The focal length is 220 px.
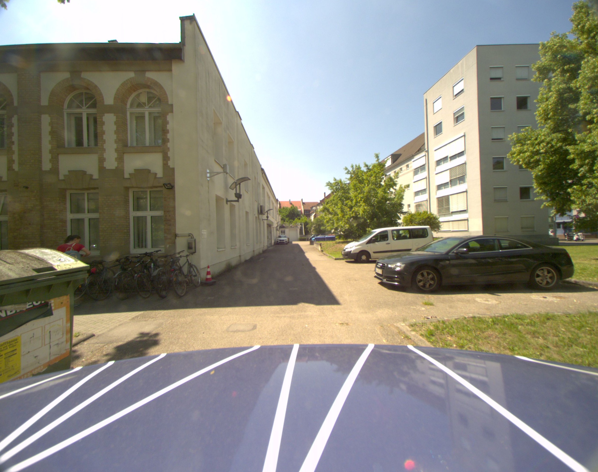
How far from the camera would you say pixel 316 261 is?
1392 centimetres

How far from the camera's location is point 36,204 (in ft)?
23.1

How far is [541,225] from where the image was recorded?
22.7 m

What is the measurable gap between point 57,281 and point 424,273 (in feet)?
20.4

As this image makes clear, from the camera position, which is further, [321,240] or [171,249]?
[321,240]

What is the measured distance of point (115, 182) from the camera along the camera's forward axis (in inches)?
283

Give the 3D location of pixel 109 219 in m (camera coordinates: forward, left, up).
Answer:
(7.20, 6.22, 0.53)

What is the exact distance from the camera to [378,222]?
21209 millimetres

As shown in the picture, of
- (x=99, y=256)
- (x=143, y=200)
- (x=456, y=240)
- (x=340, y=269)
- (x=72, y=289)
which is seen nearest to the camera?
(x=72, y=289)

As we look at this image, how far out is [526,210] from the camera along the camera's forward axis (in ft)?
74.1

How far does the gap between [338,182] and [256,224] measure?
973cm

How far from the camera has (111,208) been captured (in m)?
7.18

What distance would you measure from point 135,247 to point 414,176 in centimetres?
3492

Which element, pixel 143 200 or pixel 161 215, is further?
pixel 143 200

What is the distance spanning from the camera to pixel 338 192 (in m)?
22.9

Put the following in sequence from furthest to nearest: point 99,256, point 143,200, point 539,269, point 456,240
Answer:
1. point 456,240
2. point 143,200
3. point 99,256
4. point 539,269

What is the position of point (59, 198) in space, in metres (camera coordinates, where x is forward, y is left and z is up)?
(7.27, 7.96, 1.23)

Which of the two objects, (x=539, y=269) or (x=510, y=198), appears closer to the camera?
(x=539, y=269)

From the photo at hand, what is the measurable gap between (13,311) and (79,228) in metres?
8.56

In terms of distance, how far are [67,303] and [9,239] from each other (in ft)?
28.9

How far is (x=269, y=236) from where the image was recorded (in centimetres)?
3390

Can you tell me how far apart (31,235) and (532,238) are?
3575cm

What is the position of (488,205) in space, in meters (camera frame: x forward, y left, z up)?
(22.47, -19.06, 3.01)
